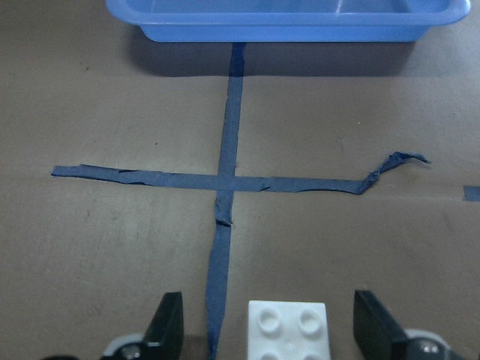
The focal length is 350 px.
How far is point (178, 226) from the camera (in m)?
0.186
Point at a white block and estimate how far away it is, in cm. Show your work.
Position in the image: (286, 330)
Edges: (248, 330), (327, 330)
Apparent span = 327 - 248 = 79 px
Actual span ≈ 3.2 cm
Distance = focal length × actual span / apparent span = 350 × 3.2 / 79 = 14.2 cm
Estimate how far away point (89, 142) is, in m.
0.218
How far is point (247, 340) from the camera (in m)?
0.140
